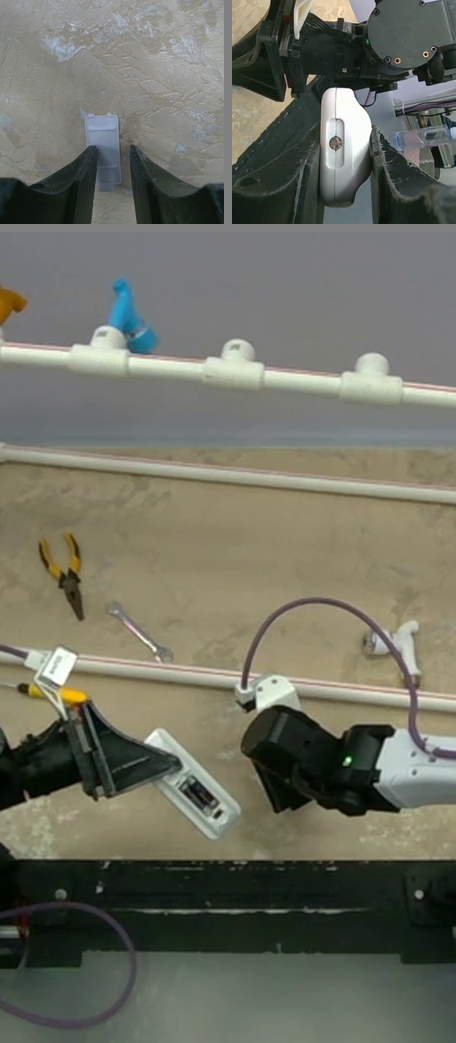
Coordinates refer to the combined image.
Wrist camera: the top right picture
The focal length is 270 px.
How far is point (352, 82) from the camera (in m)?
0.519
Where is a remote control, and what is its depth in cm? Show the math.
Location: (344, 147)
Endpoints: (345, 88), (345, 205)
Size in pixels = 205 − 88 = 117 px
Physical size ≈ 5.0 cm
Distance from the camera = focal length × physical size / size in pixels = 270 × 5.0 / 117 = 11.5 cm
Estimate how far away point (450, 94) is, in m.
0.830
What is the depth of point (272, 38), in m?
0.222
